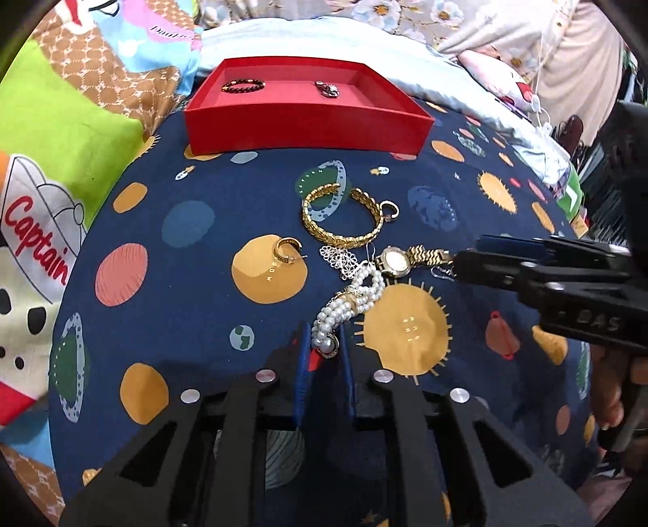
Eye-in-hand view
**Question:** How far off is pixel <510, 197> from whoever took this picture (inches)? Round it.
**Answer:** 10 in

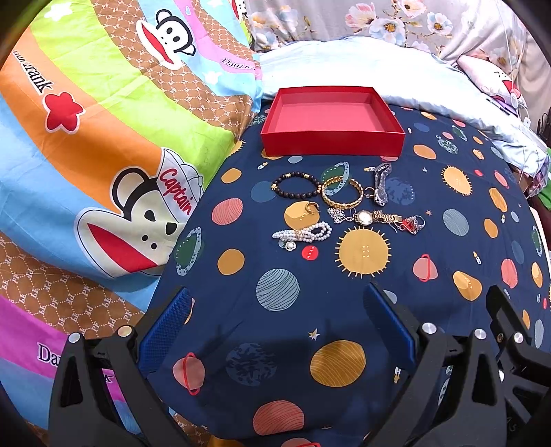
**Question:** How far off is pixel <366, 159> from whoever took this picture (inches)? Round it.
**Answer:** 13 in

